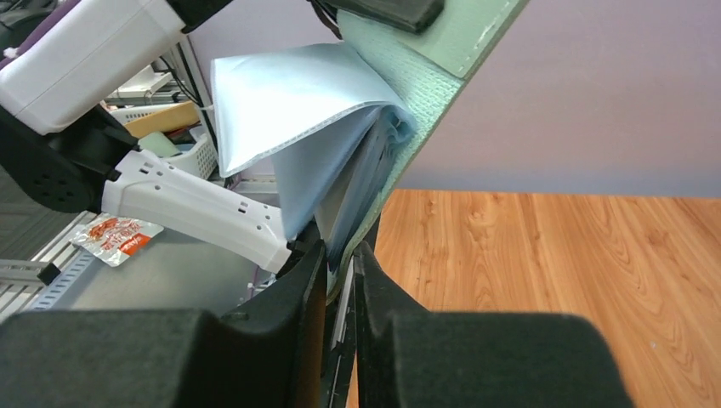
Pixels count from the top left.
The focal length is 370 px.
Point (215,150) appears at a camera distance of 0.728 m.
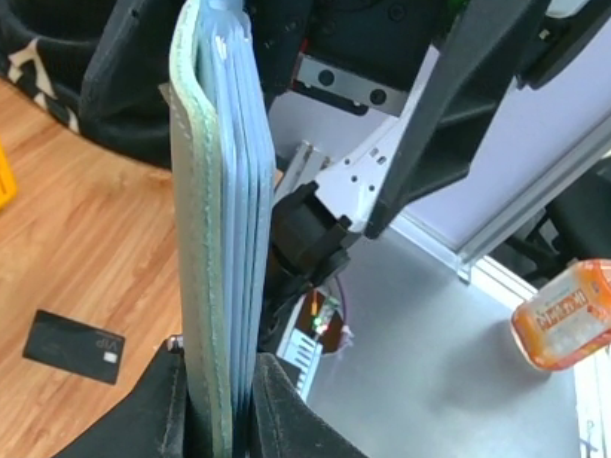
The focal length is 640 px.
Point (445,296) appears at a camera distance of 0.913 m.
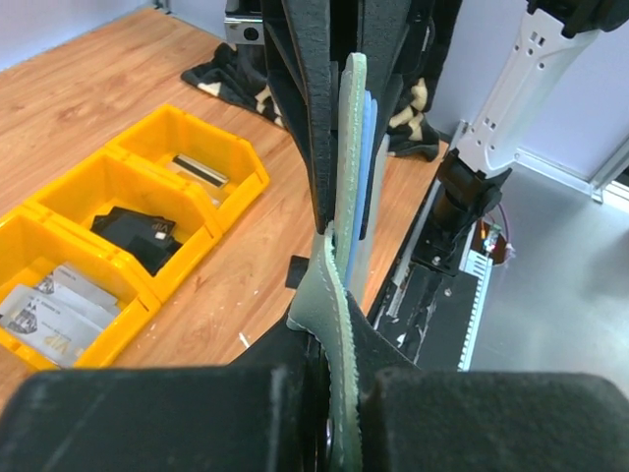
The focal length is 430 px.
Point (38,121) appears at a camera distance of 0.656 m.
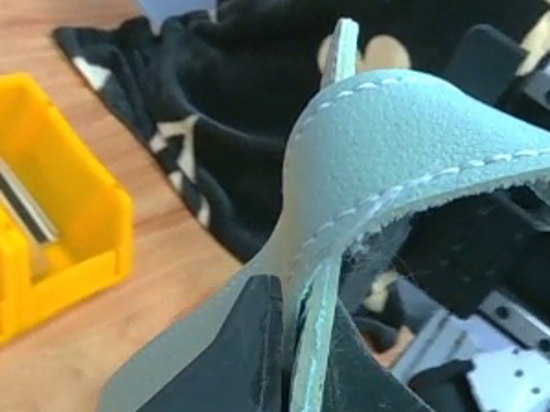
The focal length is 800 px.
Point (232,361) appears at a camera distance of 0.102 m.
